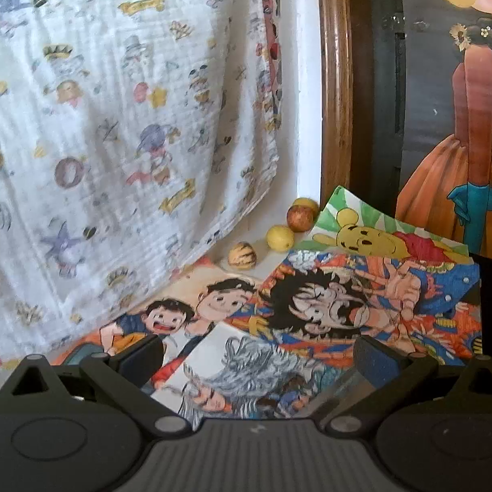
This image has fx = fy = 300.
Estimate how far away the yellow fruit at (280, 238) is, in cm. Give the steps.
Physical size ≈ 5.6 cm
Edge pixels: (266, 238), (294, 238)
Size in the image = 294 − 266 = 28 px
Distance = focal length × physical size / size in the image = 300 × 5.6 / 28 = 60.0 cm
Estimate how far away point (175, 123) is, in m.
0.370
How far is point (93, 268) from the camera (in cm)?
33.3
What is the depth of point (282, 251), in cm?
61.0
